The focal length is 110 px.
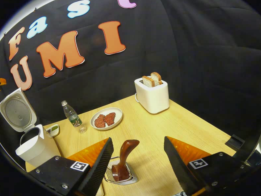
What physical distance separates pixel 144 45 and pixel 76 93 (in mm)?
684

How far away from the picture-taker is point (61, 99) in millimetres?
722

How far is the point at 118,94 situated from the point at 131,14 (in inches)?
30.74

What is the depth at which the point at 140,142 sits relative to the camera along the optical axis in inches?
15.61

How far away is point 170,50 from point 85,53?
69.4cm

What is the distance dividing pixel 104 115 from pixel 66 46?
620mm

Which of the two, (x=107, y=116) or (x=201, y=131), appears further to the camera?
(x=107, y=116)

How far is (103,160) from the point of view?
0.096m

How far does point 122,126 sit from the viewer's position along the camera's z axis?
52.0cm

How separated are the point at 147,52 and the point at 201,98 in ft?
2.062

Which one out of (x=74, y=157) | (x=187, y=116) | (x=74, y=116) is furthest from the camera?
(x=74, y=116)

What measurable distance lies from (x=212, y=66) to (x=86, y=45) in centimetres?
92.6

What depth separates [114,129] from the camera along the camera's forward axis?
1.673ft

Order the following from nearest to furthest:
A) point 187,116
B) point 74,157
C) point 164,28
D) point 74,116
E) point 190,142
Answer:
point 74,157, point 190,142, point 187,116, point 74,116, point 164,28

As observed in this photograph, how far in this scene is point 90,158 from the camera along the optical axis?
8.8 cm

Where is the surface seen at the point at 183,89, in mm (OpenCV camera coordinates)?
(500, -87, 899)

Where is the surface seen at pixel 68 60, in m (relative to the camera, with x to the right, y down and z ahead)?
(-0.451, -0.295, 0.622)

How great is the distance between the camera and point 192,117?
428 millimetres

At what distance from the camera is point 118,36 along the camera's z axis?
657 mm

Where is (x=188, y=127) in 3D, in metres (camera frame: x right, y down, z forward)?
(0.248, 0.146, 0.387)

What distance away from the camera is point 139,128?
1.568ft

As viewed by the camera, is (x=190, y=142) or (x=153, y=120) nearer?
(x=190, y=142)

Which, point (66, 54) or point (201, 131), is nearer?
point (201, 131)
